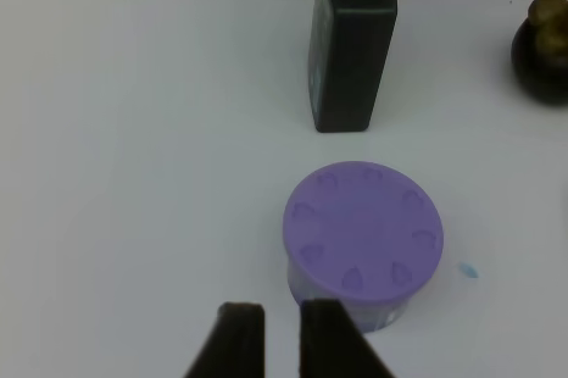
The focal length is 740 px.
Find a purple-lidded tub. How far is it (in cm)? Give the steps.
Position in the image: (362, 229)
Edges: (286, 208), (431, 274)
Apparent size = √((431 - 286)² + (274 - 208)²) = 159 px
True size ≈ 7.4 cm
Distance = focal length × true size / apparent size = 740 × 7.4 / 159 = 34.4 cm
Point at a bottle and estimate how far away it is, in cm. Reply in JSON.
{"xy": [355, 14], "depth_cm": 36.8}
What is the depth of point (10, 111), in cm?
45.3
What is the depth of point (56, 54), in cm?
48.2
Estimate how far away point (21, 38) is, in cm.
48.9
